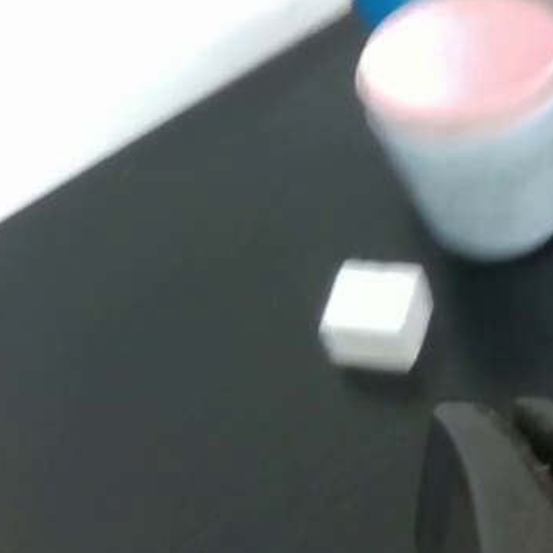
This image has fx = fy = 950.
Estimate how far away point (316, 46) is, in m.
0.631
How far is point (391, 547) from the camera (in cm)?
35.4
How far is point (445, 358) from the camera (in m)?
0.406
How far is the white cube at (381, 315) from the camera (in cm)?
40.6
